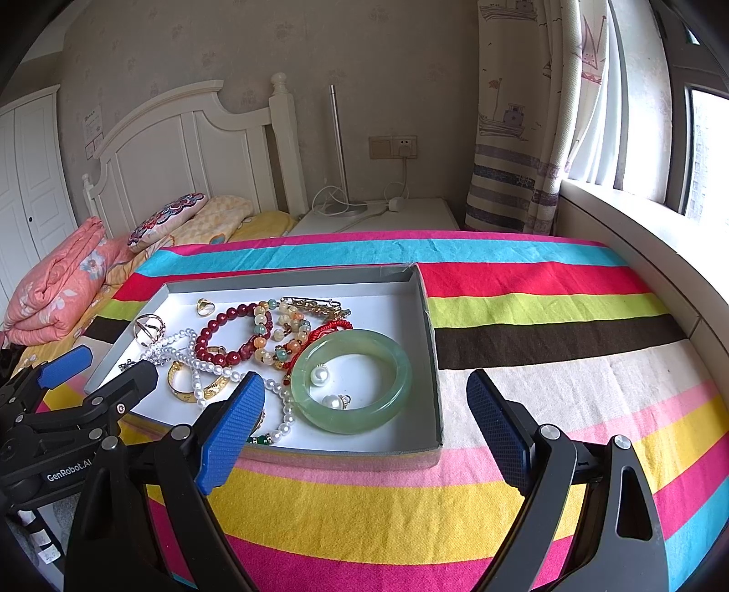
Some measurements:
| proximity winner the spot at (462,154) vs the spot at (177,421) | The spot at (177,421). |
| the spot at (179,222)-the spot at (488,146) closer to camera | The spot at (488,146). |
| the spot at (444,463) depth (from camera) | 13.1 centimeters. |
